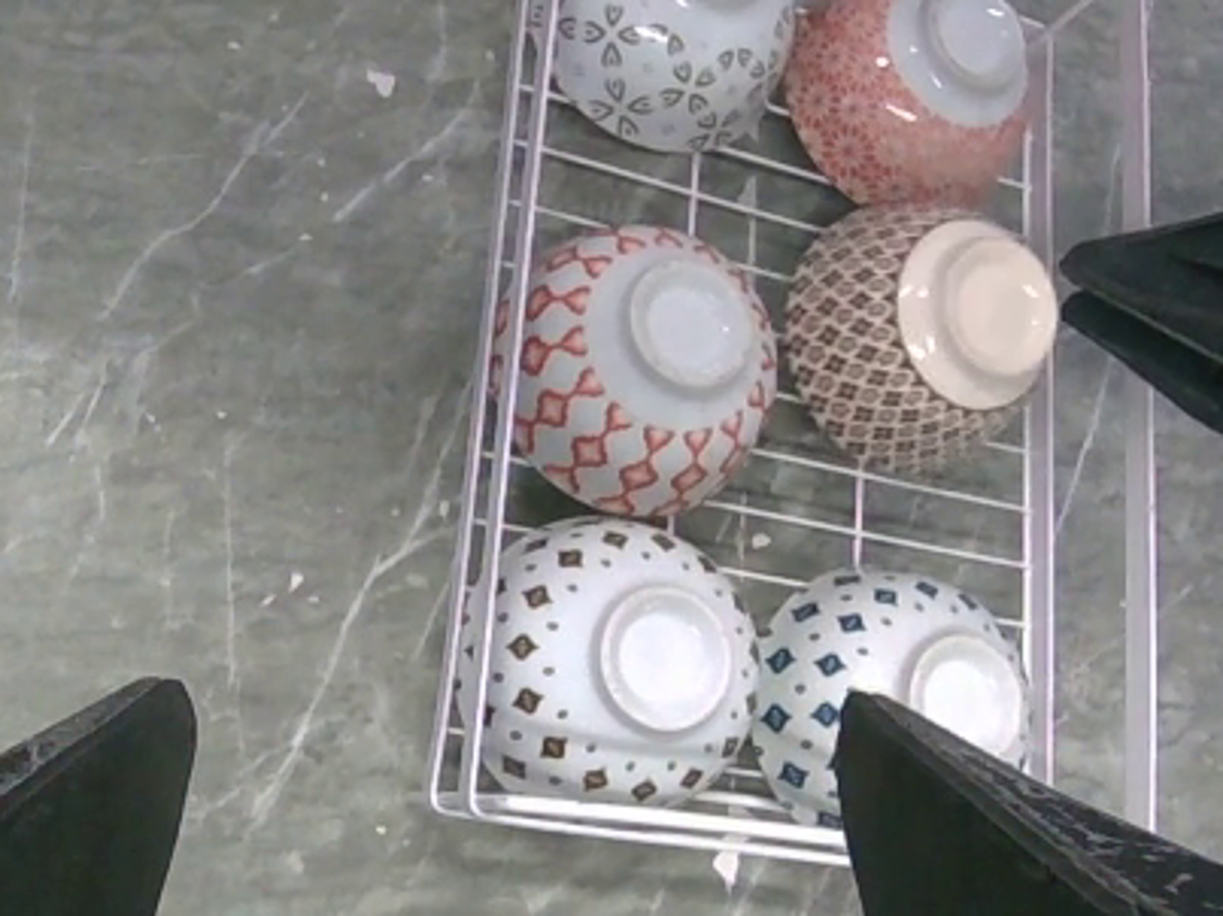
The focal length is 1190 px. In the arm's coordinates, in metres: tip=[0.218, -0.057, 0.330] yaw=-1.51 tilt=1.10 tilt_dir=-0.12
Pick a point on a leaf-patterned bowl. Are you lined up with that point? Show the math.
Leaf-patterned bowl: at (675, 19)
Spot straight below the gripper: (255, 767)
Offset right in the picture ≈ 0.134 m
Offset up in the picture ≈ 0.281 m
Picture right, in the arm's axes = (cos(yaw), sin(yaw)) = (cos(-1.51), sin(-1.51)) = (0.061, -0.998)
Picture up, in the arm's axes = (-sin(yaw), cos(yaw)) = (0.998, 0.061)
Move = offset right * picture right + offset up * picture up = 0.134 * (0.061, -0.998) + 0.281 * (0.998, 0.061) = (0.289, -0.117) m
New position = tip + move = (0.218, -0.057) + (0.289, -0.117) = (0.507, -0.174) m
Distance to move = sqrt(0.289^2 + (-0.117)^2) = 0.312 m
Lined up (within 0.02 m)? 0.312 >= 0.02, so no
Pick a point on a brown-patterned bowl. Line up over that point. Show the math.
Brown-patterned bowl: at (924, 316)
Spot straight below the gripper: (255, 767)
Offset right in the picture ≈ 0.233 m
Offset up in the picture ≈ 0.170 m
Picture right, in the arm's axes = (cos(yaw), sin(yaw)) = (cos(-1.51), sin(-1.51)) = (0.061, -0.998)
Picture up, in the arm's axes = (-sin(yaw), cos(yaw)) = (0.998, 0.061)
Move = offset right * picture right + offset up * picture up = 0.233 * (0.061, -0.998) + 0.170 * (0.998, 0.061) = (0.184, -0.222) m
New position = tip + move = (0.218, -0.057) + (0.184, -0.222) = (0.402, -0.279) m
Distance to move = sqrt(0.184^2 + (-0.222)^2) = 0.288 m
Lined up to begin with (within 0.02 m)? 0.288 >= 0.02, so no
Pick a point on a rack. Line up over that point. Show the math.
Rack: at (802, 514)
Spot straight below the gripper: (255, 767)
Offset right in the picture ≈ 0.237 m
Offset up in the picture ≈ 0.116 m
Picture right, in the arm's axes = (cos(yaw), sin(yaw)) = (cos(-1.51), sin(-1.51)) = (0.061, -0.998)
Picture up, in the arm's axes = (-sin(yaw), cos(yaw)) = (0.998, 0.061)
Move = offset right * picture right + offset up * picture up = 0.237 * (0.061, -0.998) + 0.116 * (0.998, 0.061) = (0.130, -0.229) m
New position = tip + move = (0.218, -0.057) + (0.130, -0.229) = (0.348, -0.286) m
Distance to move = sqrt(0.130^2 + (-0.229)^2) = 0.263 m
Lined up to begin with (within 0.02 m)? 0.263 >= 0.02, so no
